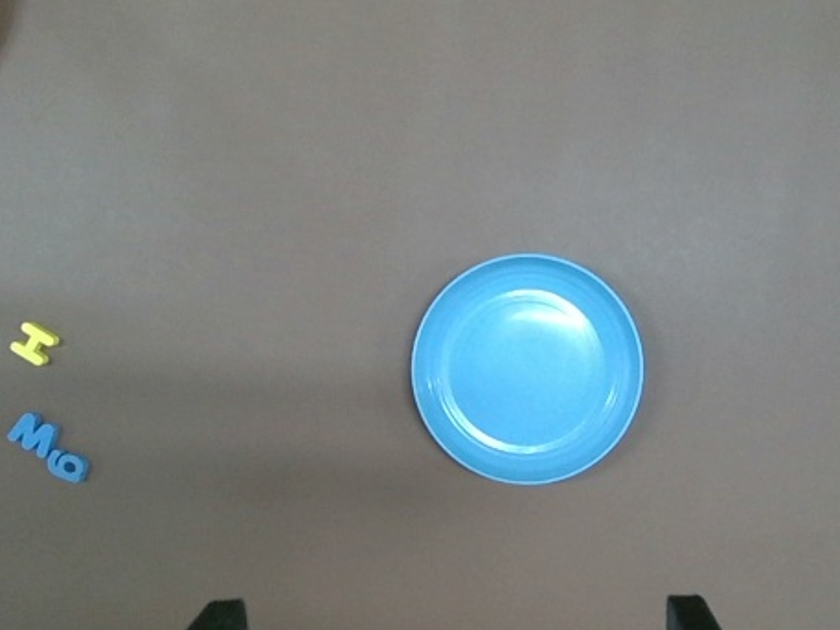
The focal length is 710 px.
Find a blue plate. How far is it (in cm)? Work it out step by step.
Pixel: (528, 359)
Edges: (412, 370), (642, 370)
Span in pixels = 642 - 412 = 230 px
True span ~ 19.5 cm
Distance from the camera = focal length * true span / span in pixels = 710 * 19.5 / 230 = 60.2 cm
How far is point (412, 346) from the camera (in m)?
0.626
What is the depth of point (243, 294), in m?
0.625
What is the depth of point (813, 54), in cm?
60.1
